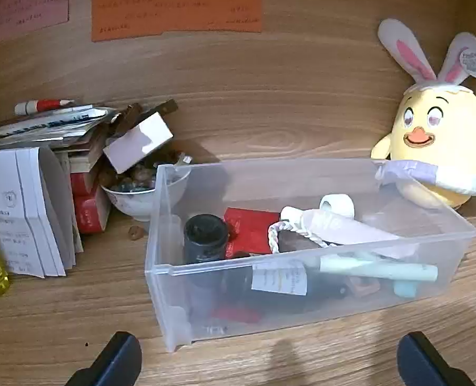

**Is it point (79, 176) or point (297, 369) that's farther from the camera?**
point (79, 176)

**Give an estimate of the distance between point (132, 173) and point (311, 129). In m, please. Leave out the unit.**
0.253

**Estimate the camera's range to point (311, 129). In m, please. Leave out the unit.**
0.451

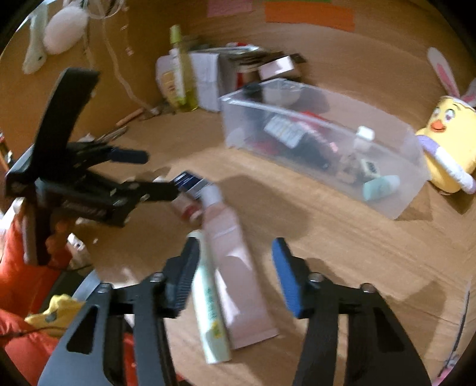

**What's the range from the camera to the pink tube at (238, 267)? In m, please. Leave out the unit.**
0.134

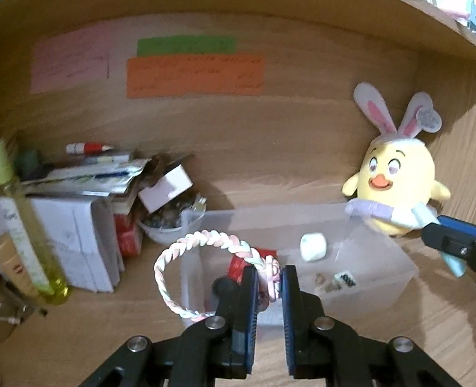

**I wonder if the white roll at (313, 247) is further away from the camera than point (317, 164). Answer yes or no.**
no

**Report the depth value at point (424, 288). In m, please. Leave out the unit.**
0.290

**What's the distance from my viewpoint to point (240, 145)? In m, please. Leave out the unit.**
0.417

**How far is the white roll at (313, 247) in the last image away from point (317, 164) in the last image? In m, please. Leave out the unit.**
0.185

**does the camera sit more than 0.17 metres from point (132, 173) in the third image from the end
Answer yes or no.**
yes

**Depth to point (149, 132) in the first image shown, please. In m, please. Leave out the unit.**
0.338

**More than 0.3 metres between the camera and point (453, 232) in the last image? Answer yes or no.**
no

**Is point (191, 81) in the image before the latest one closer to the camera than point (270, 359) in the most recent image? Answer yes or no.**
no

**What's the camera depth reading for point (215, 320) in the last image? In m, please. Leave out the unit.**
0.077

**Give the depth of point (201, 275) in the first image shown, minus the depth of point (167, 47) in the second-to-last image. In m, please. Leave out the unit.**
-0.187

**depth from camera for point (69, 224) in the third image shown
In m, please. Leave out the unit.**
0.243

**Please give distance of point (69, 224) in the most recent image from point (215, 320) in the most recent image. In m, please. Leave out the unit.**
0.249

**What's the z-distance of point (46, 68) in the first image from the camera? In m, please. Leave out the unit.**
0.338

